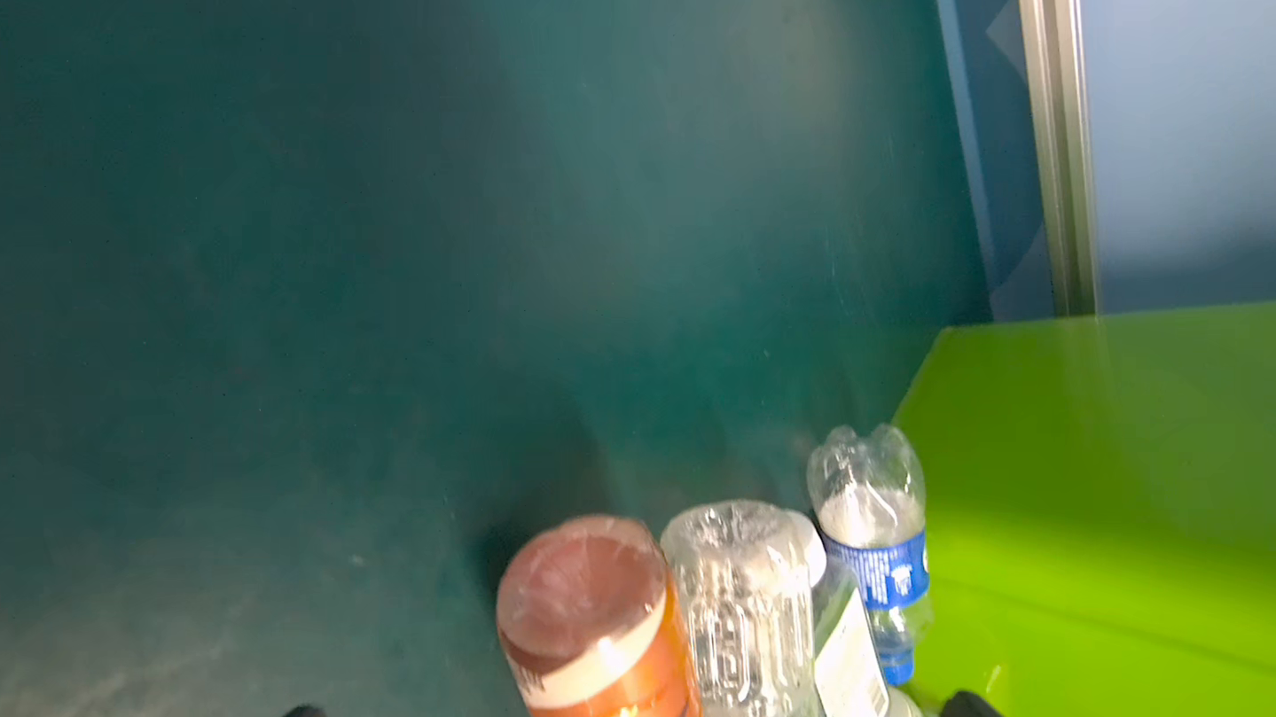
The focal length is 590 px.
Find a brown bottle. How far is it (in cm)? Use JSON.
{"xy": [589, 613], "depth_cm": 17.1}
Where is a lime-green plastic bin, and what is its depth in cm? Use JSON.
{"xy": [1209, 484], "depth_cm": 29.2}
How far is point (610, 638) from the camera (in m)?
0.16
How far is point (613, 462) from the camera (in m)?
0.24
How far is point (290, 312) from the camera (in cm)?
15.9
